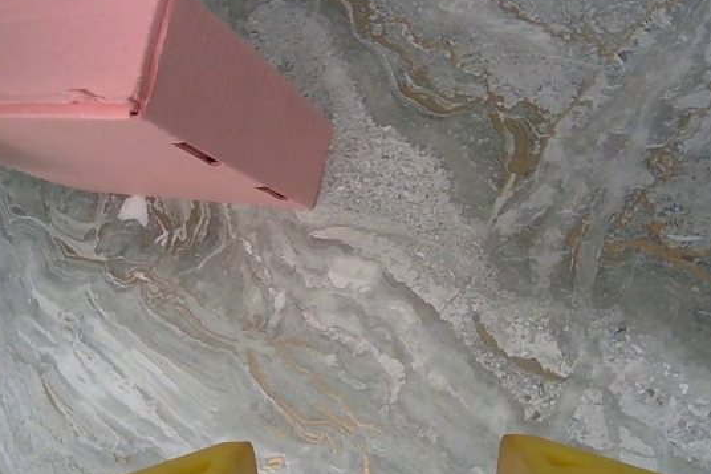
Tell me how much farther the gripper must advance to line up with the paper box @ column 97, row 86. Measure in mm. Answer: 84 mm
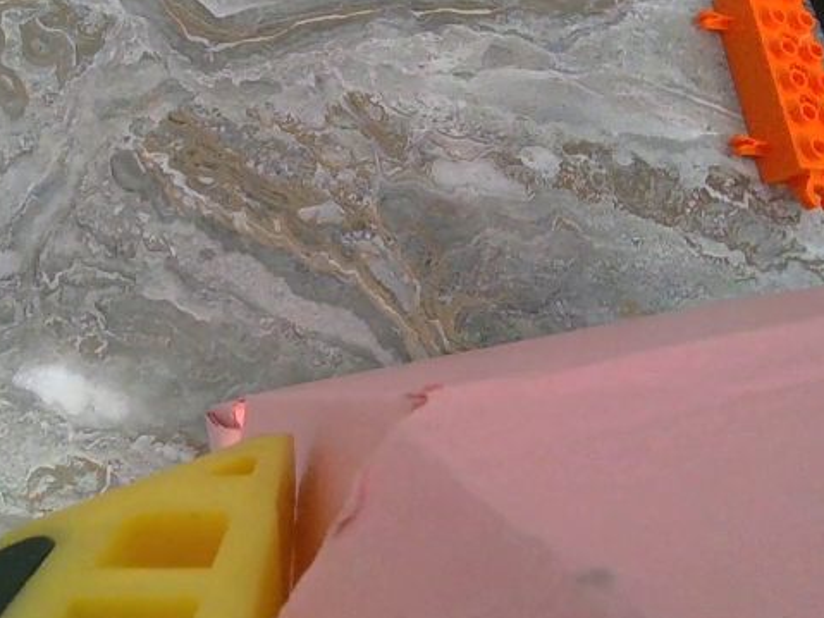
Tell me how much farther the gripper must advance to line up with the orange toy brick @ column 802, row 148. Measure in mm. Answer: 197 mm
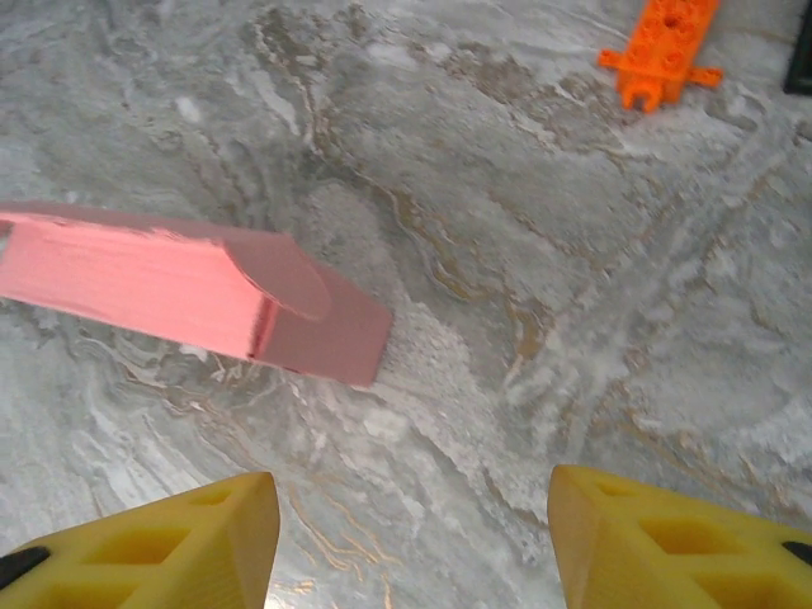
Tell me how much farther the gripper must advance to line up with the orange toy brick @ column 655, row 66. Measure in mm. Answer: 197 mm
